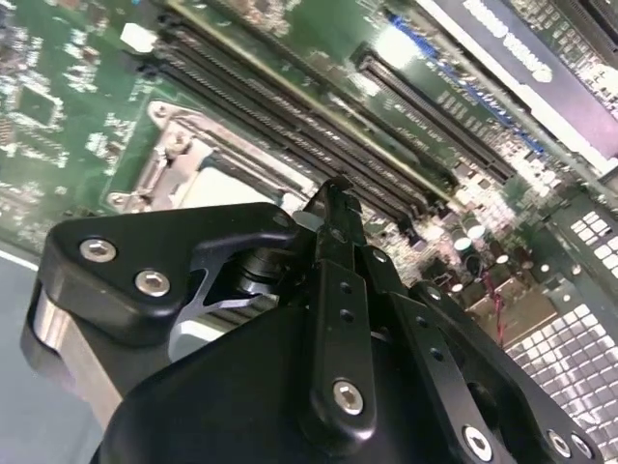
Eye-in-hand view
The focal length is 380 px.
Report the depth value at the surface at (69, 304).
Answer:
7.0 cm
Work out whether the surface at (237, 122) or the surface at (69, 365) is the more distant one.
Answer:
the surface at (237, 122)
Which is farther out, the surface at (284, 363) or the surface at (202, 148)?
Answer:
the surface at (202, 148)
What distance is the surface at (272, 173) from the camera at?
Answer:
18.5 cm
how far is it the surface at (272, 173) to the surface at (69, 365)
Answer:
12.7 cm
Estimate the camera's range to the surface at (130, 54).
Answer:
14.0 cm
